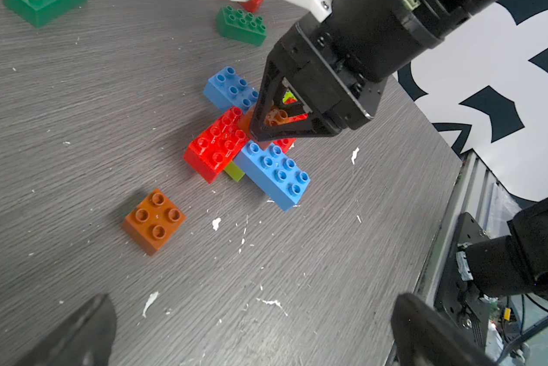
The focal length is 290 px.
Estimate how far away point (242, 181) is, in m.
0.289
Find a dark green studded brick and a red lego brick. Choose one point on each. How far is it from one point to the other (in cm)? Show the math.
Dark green studded brick: at (242, 25), depth ≈ 37.8 cm
Red lego brick: at (213, 151), depth ≈ 24.0 cm
Gap in the image plane ≈ 15.1 cm
Depth gap = 37.8 − 24.0 = 13.8 cm
Total distance = √(gap in the image plane² + depth gap²) = √(15.1² + 13.8²) = 20.5 cm
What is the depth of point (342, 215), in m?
0.338
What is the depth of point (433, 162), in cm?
51.7
